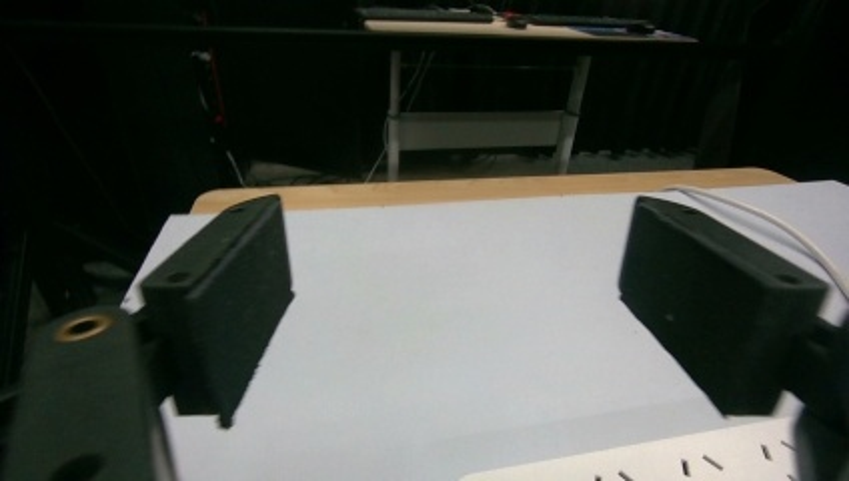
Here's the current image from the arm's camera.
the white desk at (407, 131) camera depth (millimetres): 1869
